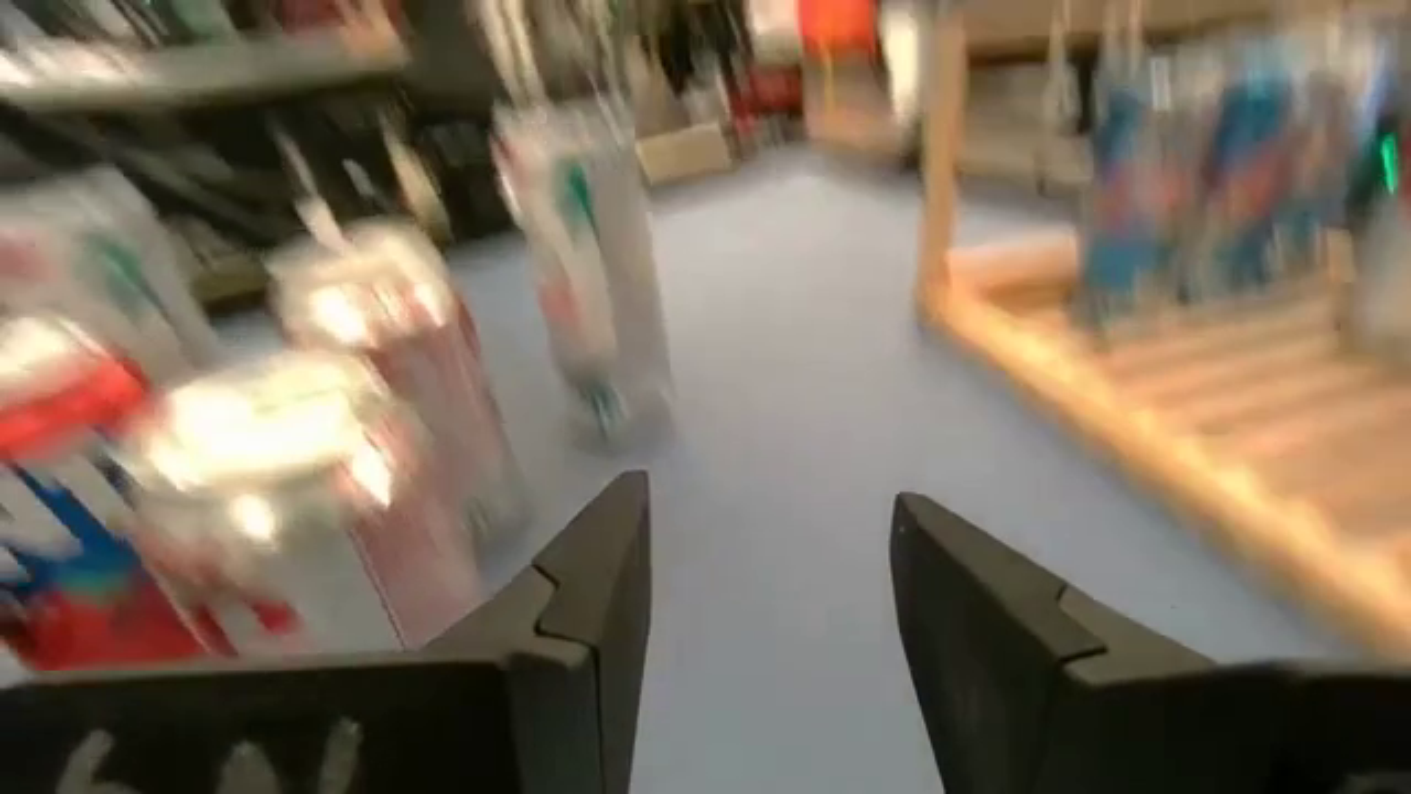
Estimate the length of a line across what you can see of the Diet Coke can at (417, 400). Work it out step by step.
True size ≈ 12.7 cm
Edges: (339, 250), (490, 540)
Size in pixels = sqrt((490 - 339)^2 + (540 - 250)^2) = 327 px
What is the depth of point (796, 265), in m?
0.552
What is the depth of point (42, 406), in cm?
19.6
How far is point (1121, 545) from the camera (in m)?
0.272
